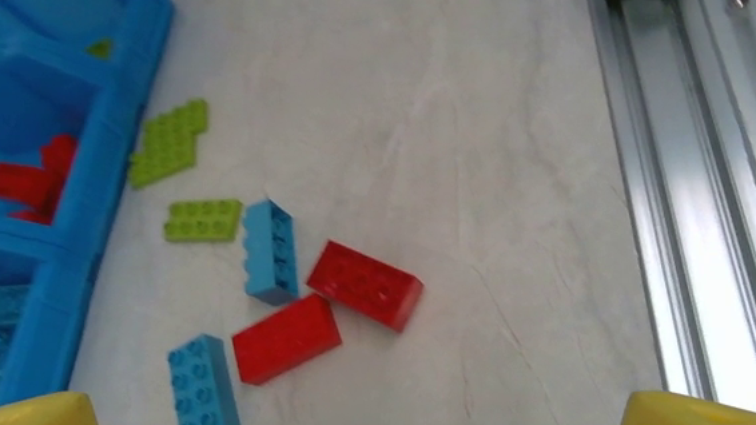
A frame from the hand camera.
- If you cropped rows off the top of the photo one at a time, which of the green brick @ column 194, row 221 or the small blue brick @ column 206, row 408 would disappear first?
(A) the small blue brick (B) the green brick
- B
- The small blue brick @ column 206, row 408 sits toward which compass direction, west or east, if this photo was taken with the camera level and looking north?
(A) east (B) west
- B
